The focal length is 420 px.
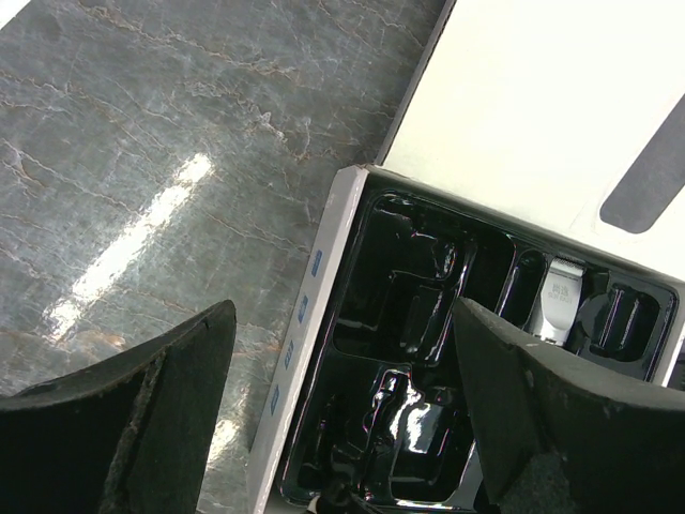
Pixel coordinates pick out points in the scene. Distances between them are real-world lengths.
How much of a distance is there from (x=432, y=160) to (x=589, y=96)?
3.38 inches

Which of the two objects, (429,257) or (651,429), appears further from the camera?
(429,257)

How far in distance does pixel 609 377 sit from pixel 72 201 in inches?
10.55

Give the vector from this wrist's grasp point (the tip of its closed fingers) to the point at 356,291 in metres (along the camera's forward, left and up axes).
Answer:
(0.126, -0.007, -0.003)

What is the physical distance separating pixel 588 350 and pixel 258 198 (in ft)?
0.831

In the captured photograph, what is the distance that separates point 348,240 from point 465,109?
90mm

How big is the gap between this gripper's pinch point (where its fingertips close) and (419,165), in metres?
0.107

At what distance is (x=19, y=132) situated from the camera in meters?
0.227

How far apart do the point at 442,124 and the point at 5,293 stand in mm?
260

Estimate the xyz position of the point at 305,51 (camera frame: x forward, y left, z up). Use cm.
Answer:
(26.0, 2.7, 12.9)

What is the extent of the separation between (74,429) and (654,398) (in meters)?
0.088

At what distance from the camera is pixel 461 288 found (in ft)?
0.952

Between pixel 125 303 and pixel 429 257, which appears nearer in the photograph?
pixel 125 303

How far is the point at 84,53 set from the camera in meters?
0.229

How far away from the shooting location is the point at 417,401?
264 millimetres

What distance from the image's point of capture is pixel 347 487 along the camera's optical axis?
22.2 cm

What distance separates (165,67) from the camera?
241 mm

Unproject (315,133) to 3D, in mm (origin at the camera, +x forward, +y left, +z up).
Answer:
(270, 22, 81)

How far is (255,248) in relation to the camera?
270 millimetres

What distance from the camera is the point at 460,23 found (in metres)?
0.190

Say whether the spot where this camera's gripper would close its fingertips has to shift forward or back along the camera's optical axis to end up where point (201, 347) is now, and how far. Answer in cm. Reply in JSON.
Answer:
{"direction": "back", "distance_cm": 3.4}

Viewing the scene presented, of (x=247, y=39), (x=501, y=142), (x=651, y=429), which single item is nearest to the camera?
(x=651, y=429)

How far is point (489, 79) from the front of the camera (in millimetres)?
204

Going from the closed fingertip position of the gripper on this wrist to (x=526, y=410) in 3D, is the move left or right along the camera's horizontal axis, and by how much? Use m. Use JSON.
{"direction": "right", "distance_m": 0.039}

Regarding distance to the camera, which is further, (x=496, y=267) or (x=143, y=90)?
(x=496, y=267)

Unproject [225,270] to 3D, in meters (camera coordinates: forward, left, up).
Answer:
(0.267, 0.079, -0.007)

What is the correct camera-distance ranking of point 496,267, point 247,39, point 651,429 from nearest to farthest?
point 651,429 < point 247,39 < point 496,267
